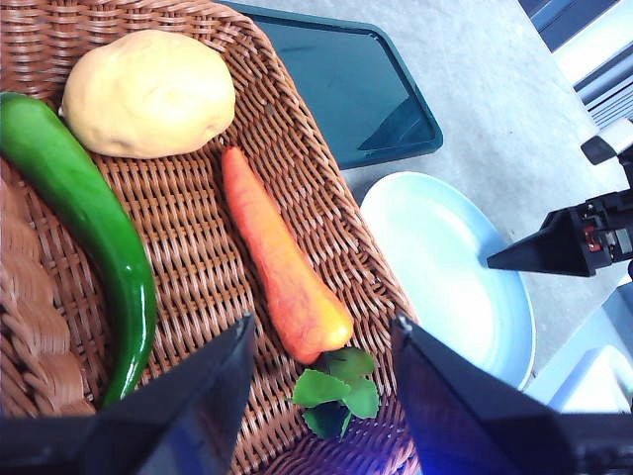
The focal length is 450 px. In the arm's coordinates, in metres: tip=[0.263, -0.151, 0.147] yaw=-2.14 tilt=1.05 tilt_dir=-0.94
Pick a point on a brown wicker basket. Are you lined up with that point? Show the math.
Brown wicker basket: pixel (326, 213)
Spot straight below the gripper: (182, 416)
Error right in the image ≈ 0.059 m
Error up in the image ≈ 0.122 m
Image right, in the arm's axes = (cos(yaw), sin(yaw)) = (cos(-2.14), sin(-2.14)) = (-0.539, -0.842)
Image up, in the arm's axes = (-sin(yaw), cos(yaw)) = (0.842, -0.539)
Move = error right × image right + error up × image up = 0.059 × (-0.539, -0.842) + 0.122 × (0.842, -0.539) = (0.071, -0.115) m
Target = tip + move = (0.263, -0.151) + (0.071, -0.115) = (0.334, -0.266) m
Length of the move = √(0.071² + (-0.115)²) = 0.135 m
Lined up (within 0.02 m)? 0.135 ≥ 0.02, so no
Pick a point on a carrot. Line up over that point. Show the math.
Carrot: pixel (281, 262)
Spot straight below the gripper: (182, 416)
Error right in the image ≈ 0.032 m
Error up in the image ≈ 0.081 m
Image right, in the arm's axes = (cos(yaw), sin(yaw)) = (cos(-2.14), sin(-2.14)) = (-0.539, -0.842)
Image up, in the arm's axes = (-sin(yaw), cos(yaw)) = (0.842, -0.539)
Move = error right × image right + error up × image up = 0.032 × (-0.539, -0.842) + 0.081 × (0.842, -0.539) = (0.051, -0.071) m
Target = tip + move = (0.263, -0.151) + (0.051, -0.071) = (0.314, -0.222) m
Length of the move = √(0.051² + (-0.071)²) = 0.087 m
Already lined up (within 0.02 m)? 0.087 ≥ 0.02, so no
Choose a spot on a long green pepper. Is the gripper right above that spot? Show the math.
Long green pepper: pixel (89, 229)
Spot straight below the gripper: (182, 416)
Error right in the image ≈ -0.067 m
Error up in the image ≈ 0.073 m
Image right, in the arm's axes = (cos(yaw), sin(yaw)) = (cos(-2.14), sin(-2.14)) = (-0.539, -0.842)
Image up, in the arm's axes = (-sin(yaw), cos(yaw)) = (0.842, -0.539)
Move = error right × image right + error up × image up = -0.067 × (-0.539, -0.842) + 0.073 × (0.842, -0.539) = (0.098, 0.017) m
Target = tip + move = (0.263, -0.151) + (0.098, 0.017) = (0.361, -0.134) m
Length of the move = √(0.098² + 0.017²) = 0.099 m
Lined up (within 0.02 m)? 0.099 ≥ 0.02, so no
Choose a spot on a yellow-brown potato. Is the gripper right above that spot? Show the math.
Yellow-brown potato: pixel (149, 94)
Spot straight below the gripper: (182, 416)
Error right in the image ≈ -0.060 m
Error up in the image ≈ 0.137 m
Image right, in the arm's axes = (cos(yaw), sin(yaw)) = (cos(-2.14), sin(-2.14)) = (-0.539, -0.842)
Image up, in the arm's axes = (-sin(yaw), cos(yaw)) = (0.842, -0.539)
Move = error right × image right + error up × image up = -0.060 × (-0.539, -0.842) + 0.137 × (0.842, -0.539) = (0.148, -0.023) m
Target = tip + move = (0.263, -0.151) + (0.148, -0.023) = (0.411, -0.174) m
Length of the move = √(0.148² + (-0.023)²) = 0.150 m
Lined up (within 0.02 m)? 0.150 ≥ 0.02, so no
